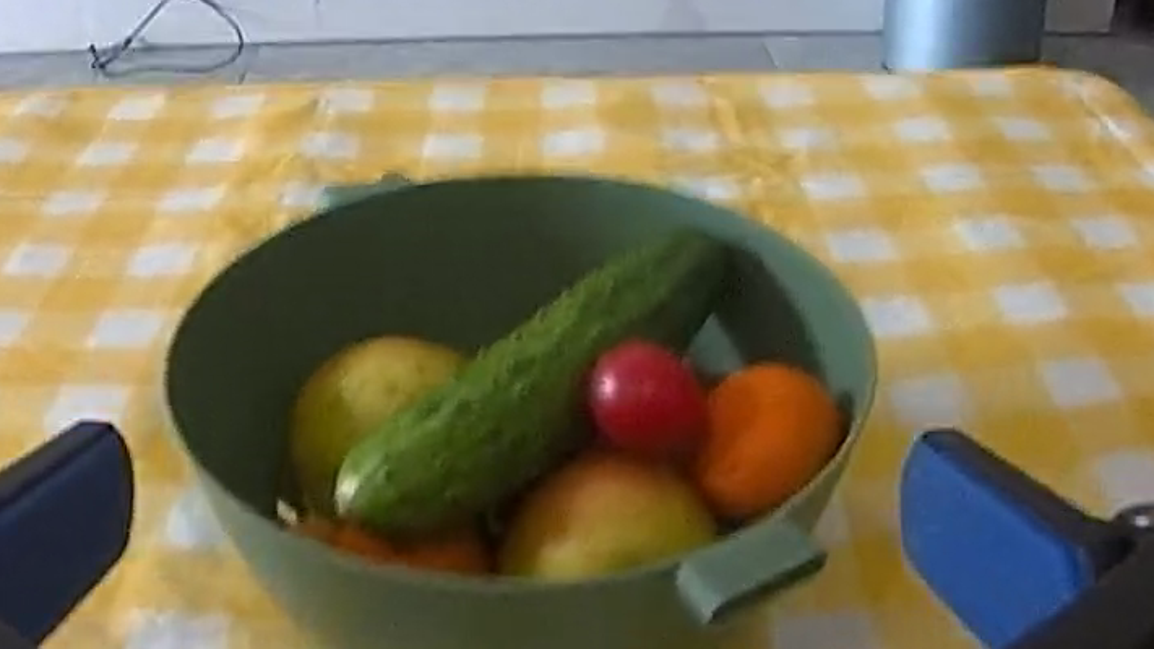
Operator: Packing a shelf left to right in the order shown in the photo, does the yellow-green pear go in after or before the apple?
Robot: before
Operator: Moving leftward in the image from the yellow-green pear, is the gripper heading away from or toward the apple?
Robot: away from
